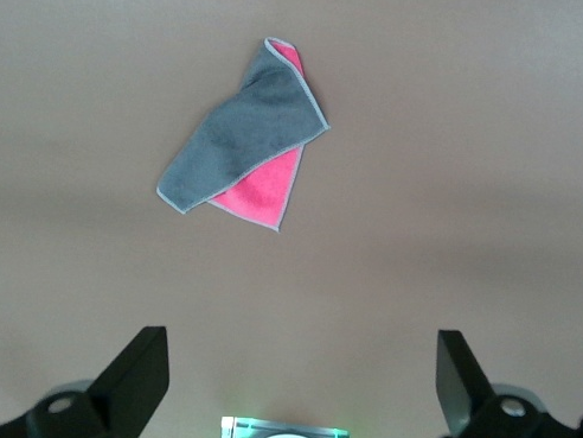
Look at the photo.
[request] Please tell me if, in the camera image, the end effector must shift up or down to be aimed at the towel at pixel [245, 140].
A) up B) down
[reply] A
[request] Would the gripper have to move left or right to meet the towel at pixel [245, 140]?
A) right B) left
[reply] B
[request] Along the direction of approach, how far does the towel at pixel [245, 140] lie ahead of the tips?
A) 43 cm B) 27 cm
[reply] A
